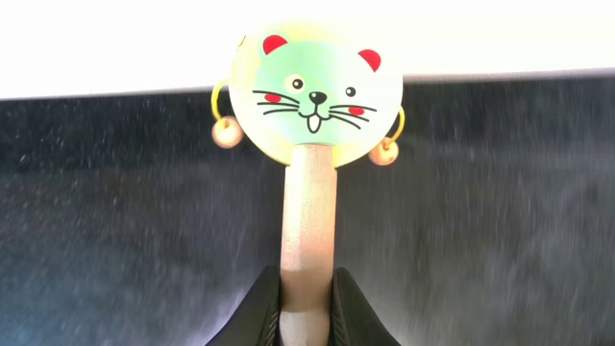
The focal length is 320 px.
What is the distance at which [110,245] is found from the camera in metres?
0.22

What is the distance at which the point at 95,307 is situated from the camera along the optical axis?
0.21 metres

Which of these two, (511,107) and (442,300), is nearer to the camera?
(442,300)

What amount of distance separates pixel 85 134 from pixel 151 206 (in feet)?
0.25

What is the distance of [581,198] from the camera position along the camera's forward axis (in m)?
0.24

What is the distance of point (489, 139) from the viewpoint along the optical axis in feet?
0.80

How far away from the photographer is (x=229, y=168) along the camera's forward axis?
0.23 metres

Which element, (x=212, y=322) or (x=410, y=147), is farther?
(x=410, y=147)

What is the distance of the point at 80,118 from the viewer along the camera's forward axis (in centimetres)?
23.7

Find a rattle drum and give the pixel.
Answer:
[307, 96]

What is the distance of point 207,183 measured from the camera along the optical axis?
232 mm

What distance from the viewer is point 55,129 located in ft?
0.77

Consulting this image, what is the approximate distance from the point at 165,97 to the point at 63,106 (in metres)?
0.08

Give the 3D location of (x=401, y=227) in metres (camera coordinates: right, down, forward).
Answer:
(0.070, 0.038, 0.230)

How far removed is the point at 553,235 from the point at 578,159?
0.07 metres

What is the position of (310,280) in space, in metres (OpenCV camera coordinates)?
(0.001, 0.029, 0.087)

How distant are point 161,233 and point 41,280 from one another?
85 mm
